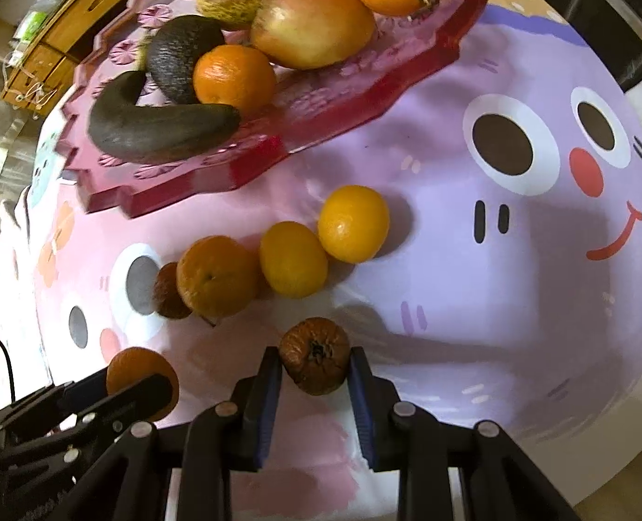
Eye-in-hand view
the shrivelled brown fruit seen at <315, 355> depth value: 108 mm
depth at point <524, 392>: 117 mm
distance point <385, 398> to the shrivelled brown fruit seen at <315, 355>: 34 mm
point <404, 378> distance from point <524, 392>: 75 mm
point <385, 398> range from camera: 86 mm
